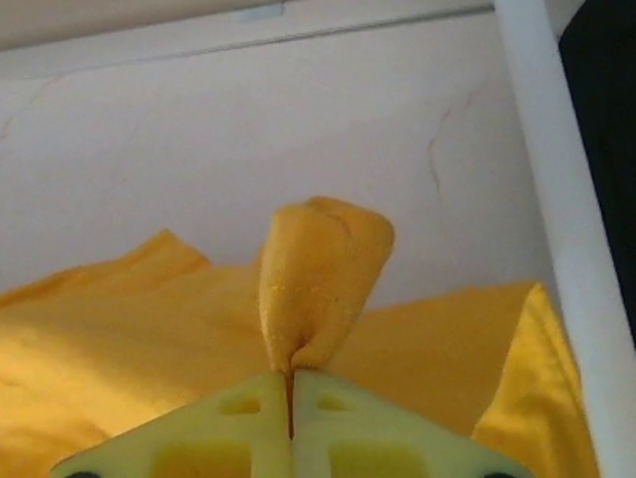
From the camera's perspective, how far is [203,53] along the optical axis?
0.304 m

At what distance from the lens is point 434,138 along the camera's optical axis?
0.917 feet

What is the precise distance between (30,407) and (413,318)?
6.15 inches

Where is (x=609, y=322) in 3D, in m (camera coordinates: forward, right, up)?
(0.157, 0.071, -0.020)

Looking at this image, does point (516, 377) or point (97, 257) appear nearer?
point (516, 377)

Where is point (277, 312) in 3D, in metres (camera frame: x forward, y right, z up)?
(0.099, -0.006, -0.011)

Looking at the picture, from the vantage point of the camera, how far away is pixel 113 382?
0.223 meters

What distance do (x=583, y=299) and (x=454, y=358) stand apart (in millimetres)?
88

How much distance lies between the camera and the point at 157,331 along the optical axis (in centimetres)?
24.2

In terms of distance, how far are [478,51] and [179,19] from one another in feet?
0.504

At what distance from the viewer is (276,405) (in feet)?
0.268

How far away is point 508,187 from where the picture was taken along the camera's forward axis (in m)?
0.271

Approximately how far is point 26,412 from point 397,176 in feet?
0.602

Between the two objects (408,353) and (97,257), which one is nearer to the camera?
(408,353)

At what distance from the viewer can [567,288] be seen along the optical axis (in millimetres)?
159

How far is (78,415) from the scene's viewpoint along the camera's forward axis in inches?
9.35

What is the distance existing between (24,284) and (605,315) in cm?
24.5

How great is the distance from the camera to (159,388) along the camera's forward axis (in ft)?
0.717

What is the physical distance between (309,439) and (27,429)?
0.219 m

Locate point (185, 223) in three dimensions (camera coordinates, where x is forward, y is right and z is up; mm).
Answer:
(284, -61, 7)

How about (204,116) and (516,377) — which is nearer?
(516,377)
